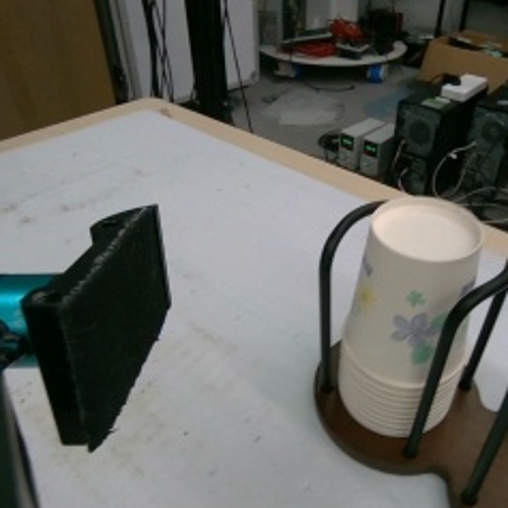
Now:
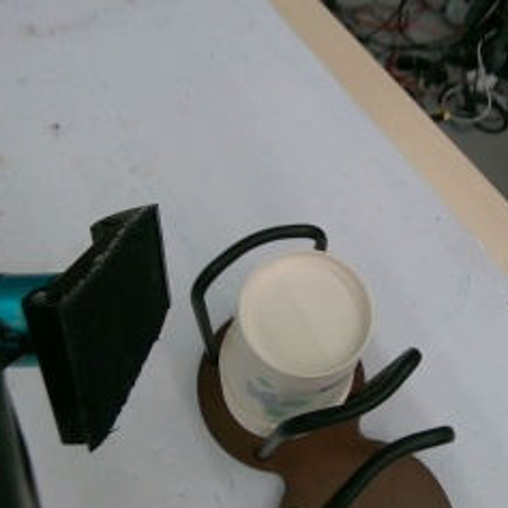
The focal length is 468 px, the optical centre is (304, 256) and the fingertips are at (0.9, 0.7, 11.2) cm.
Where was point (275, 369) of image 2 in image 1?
[424, 262]
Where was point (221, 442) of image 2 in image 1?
[365, 458]
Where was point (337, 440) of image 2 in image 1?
[468, 417]
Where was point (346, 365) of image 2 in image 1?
[474, 250]
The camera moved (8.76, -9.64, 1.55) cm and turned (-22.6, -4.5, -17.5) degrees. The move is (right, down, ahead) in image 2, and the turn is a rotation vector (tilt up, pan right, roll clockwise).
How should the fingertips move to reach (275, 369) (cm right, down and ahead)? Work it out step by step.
In image 1: (424, 262)
Lens distortion: small
Corrected for the turn = (424, 262) rotated by (22.6, 4.5, 17.5) degrees = (494, 116)
Shift in y = 116 - 369 = -253 px
Pixels from centre = 116 - 256 = -140 px
Depth = (focal length * move down - pixels from centre * move ahead) / shift = (468 * (-9.64) - (-140) * 1.55) / (-253) = (-4511.52 - (-217)) / (-253) = -4294.52 / (-253) = 17.0 cm
Right of the camera = (x - centre x) * depth / focal length = (275 - 304) * 17.0 / 468 = -1.1 cm
Down from the camera = (y - centre y) * depth / focal length = (369 - 256) * 17.0 / 468 = 4.1 cm
Offset = (right, down, depth) - fingertips = (-1.1, 4.1, 17.0) - (0.9, 0.7, 11.2) = (-2.0, 3.4, 5.8) cm
Between the fingers? no
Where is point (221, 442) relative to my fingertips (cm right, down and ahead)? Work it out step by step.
In image 1: (365, 458)
Lens distortion: small
Corrected for the turn = (365, 458) rotated by (22.6, 4.5, 17.5) degrees = (364, 279)
Shift in y = 279 - 442 = -163 px
Pixels from centre = 279 - 256 = 23 px
Depth = (focal length * move down - pixels from centre * move ahead) / shift = (468 * (-9.64) - 23 * 1.55) / (-163) = (-4511.52 - 35.65) / (-163) = -4547.17 / (-163) = 27.9 cm
Right of the camera = (x - centre x) * depth / focal length = (221 - 304) * 27.9 / 468 = -4.9 cm
Down from the camera = (y - centre y) * depth / focal length = (442 - 256) * 27.9 / 468 = 11.1 cm
Offset = (right, down, depth) - fingertips = (-4.9, 11.1, 27.9) - (0.9, 0.7, 11.2) = (-5.8, 10.4, 16.7) cm
Between the fingers? no
